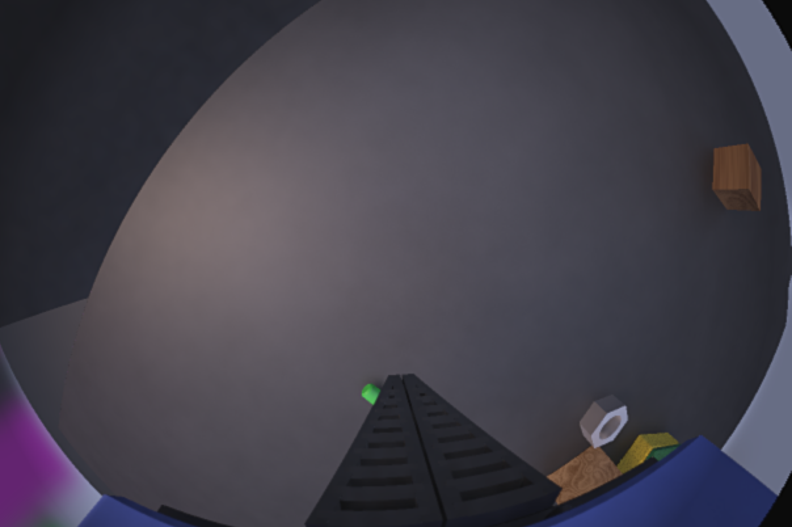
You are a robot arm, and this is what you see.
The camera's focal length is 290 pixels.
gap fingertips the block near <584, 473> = 18.6 cm
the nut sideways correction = 14.0 cm to the right
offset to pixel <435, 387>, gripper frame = 2.5 cm to the right / 3.1 cm down / 4.4 cm forward
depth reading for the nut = 13.1 cm
